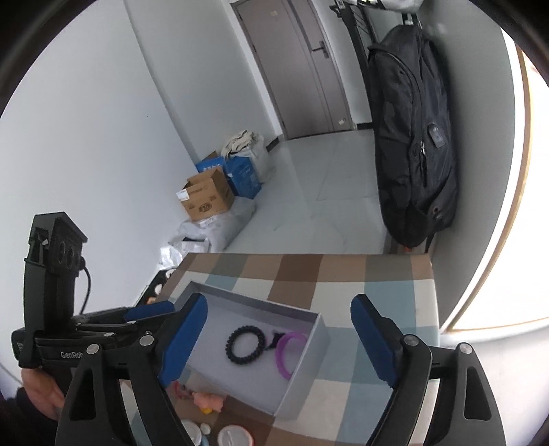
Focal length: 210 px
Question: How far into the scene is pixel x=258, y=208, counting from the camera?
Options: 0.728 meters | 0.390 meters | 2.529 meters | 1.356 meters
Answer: 1.356 meters

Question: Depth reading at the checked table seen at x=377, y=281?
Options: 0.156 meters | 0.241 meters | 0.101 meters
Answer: 0.241 meters

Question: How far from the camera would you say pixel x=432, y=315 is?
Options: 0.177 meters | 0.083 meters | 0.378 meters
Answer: 0.177 meters

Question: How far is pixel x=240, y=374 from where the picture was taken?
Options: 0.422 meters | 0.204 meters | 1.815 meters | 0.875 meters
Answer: 0.204 meters

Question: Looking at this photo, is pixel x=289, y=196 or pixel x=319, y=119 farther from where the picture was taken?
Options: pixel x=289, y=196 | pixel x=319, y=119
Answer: pixel x=319, y=119

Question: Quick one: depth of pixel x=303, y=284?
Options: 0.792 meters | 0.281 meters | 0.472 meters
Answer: 0.281 meters

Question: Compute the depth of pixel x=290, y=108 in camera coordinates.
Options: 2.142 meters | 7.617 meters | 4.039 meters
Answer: 2.142 meters

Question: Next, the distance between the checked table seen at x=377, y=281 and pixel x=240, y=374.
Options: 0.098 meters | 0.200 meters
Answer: 0.200 meters

